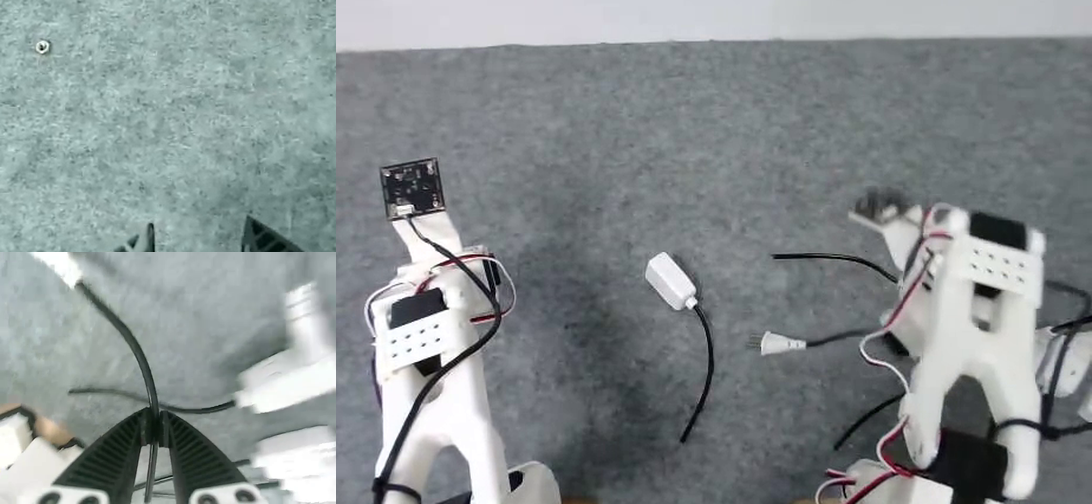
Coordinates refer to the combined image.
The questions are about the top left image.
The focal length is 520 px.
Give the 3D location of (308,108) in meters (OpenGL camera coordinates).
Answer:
(0.046, 0.006, -0.171)

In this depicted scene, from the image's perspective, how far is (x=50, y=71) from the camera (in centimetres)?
18.3

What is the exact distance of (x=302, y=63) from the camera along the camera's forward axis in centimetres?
17.4

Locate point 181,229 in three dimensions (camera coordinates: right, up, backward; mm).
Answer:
(4, -33, -169)

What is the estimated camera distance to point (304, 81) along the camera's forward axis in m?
0.173

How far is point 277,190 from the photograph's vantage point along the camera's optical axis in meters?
0.167

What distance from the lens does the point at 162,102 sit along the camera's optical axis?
177mm

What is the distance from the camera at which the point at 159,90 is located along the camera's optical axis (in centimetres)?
17.8

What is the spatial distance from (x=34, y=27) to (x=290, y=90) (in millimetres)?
90

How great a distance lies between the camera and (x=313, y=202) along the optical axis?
0.165 m

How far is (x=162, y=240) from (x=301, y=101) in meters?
0.065

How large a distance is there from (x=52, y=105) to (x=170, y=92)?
0.130 feet

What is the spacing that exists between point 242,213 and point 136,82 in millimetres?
56

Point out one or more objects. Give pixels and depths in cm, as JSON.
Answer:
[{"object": "tiny screw", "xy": [42, 46], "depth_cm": 18.6}]

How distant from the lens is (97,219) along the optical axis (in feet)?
0.565
